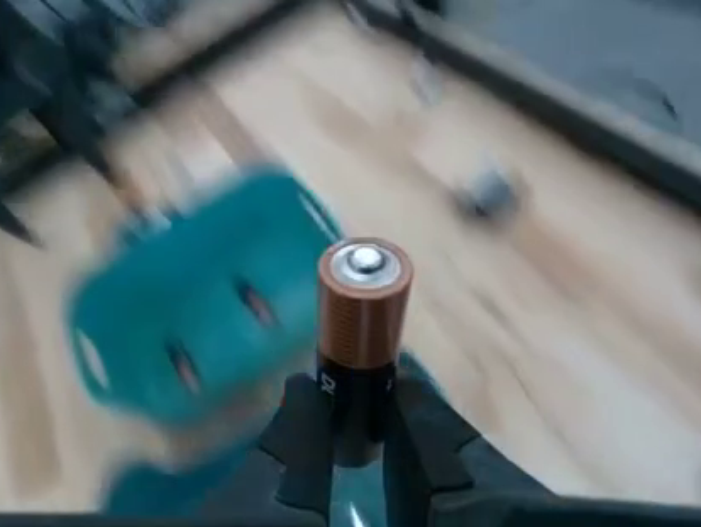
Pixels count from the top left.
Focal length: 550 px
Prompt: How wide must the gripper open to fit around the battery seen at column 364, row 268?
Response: My estimate is 0.013 meters.

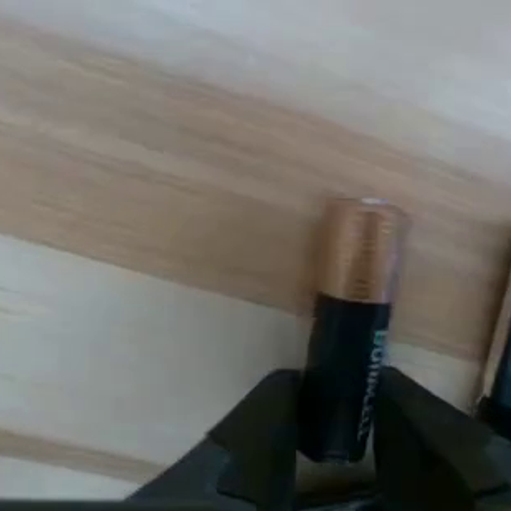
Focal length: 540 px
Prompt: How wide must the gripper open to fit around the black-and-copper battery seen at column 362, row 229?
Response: My estimate is 0.013 meters.

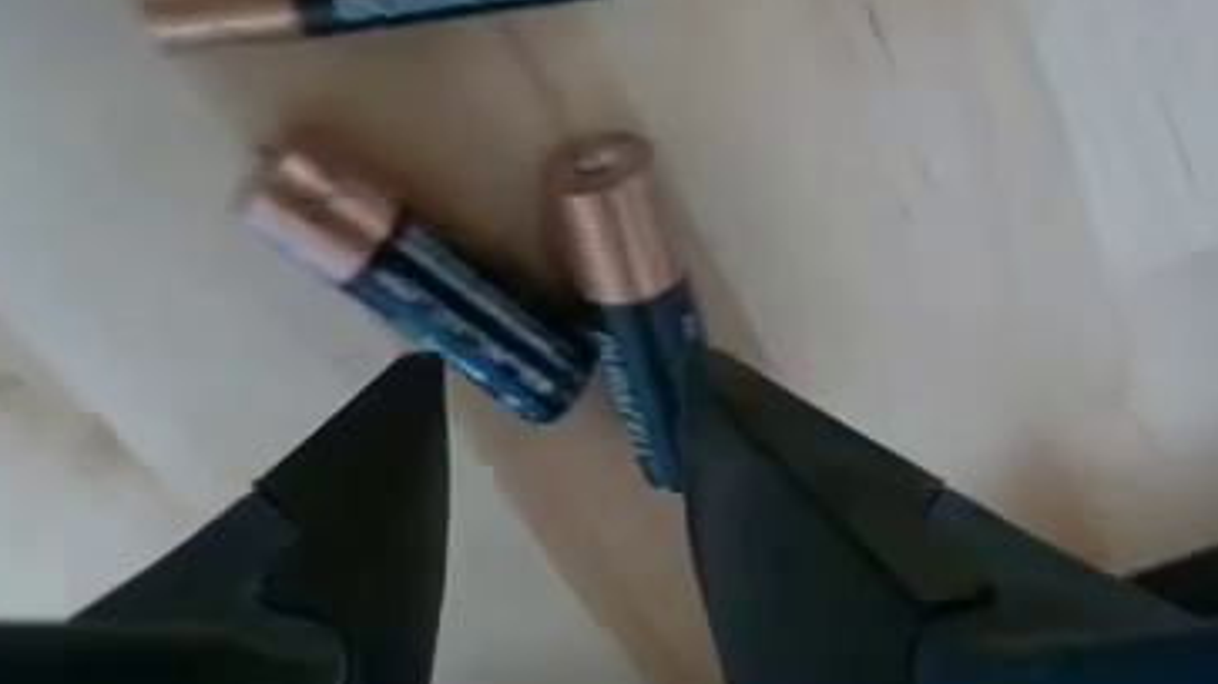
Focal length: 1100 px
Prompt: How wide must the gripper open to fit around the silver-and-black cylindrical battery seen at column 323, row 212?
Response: My estimate is 0.011 meters.

